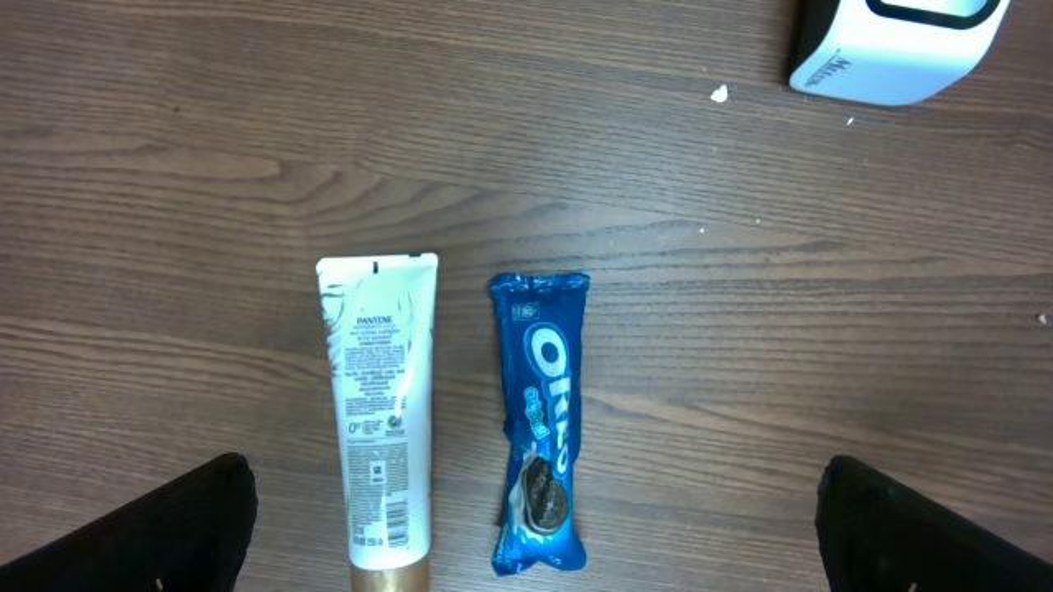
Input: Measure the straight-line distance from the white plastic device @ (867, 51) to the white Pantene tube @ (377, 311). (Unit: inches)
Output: Approx. 12.6 in.
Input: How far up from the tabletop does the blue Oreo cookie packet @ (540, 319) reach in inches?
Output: Approx. 1.6 in.
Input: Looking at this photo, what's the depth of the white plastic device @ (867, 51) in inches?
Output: Approx. 11.5 in.
